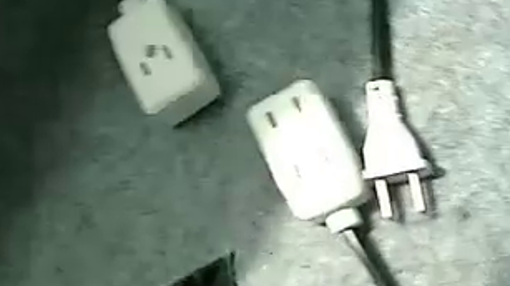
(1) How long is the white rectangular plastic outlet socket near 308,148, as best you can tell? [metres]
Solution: 0.049
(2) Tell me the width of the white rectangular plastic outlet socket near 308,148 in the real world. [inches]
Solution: 1.2
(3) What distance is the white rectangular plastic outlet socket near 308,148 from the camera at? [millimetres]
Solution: 274
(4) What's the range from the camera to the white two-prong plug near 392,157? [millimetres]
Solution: 272
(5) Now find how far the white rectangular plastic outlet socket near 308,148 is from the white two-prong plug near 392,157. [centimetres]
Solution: 3.1
